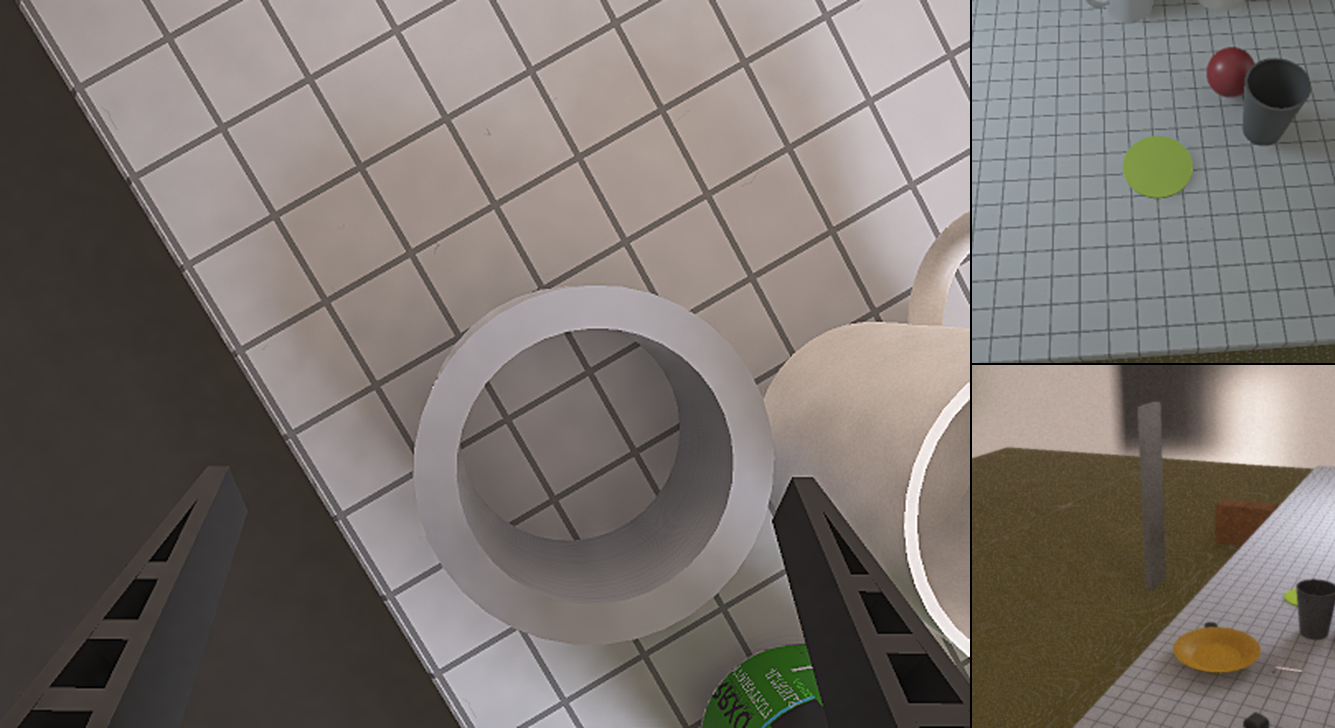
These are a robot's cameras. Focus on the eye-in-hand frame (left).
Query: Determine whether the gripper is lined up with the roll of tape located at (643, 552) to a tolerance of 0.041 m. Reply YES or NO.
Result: NO
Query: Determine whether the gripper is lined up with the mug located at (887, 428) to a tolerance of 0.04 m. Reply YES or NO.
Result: NO
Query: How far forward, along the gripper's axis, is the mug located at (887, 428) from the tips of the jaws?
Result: Around 3.4 cm forward.
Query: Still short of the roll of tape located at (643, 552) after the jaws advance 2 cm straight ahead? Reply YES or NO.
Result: YES
